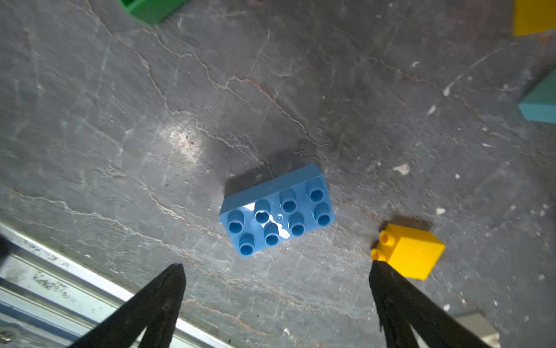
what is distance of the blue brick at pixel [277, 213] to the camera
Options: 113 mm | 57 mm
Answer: 113 mm
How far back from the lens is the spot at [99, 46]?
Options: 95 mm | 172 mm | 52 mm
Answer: 95 mm
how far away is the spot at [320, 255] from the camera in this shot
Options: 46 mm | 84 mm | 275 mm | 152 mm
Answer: 152 mm
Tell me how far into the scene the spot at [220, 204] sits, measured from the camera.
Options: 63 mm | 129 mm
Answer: 129 mm
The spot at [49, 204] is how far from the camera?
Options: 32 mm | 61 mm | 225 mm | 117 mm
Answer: 117 mm
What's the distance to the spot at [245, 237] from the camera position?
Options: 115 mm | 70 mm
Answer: 115 mm
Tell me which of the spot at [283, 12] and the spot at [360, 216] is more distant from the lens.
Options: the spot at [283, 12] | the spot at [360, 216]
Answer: the spot at [360, 216]
